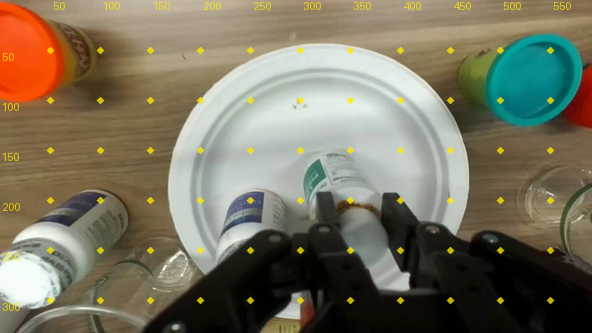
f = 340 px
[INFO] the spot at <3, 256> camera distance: 0.189 metres
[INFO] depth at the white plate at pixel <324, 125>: 0.250 metres
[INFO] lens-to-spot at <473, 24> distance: 0.230 metres
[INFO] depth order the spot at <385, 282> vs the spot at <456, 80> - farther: The spot at <385, 282>
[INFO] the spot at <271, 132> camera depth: 0.251 metres
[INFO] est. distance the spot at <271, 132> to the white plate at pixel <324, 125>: 0.039 metres
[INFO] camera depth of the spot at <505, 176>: 0.267 metres
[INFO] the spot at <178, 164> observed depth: 0.236 metres
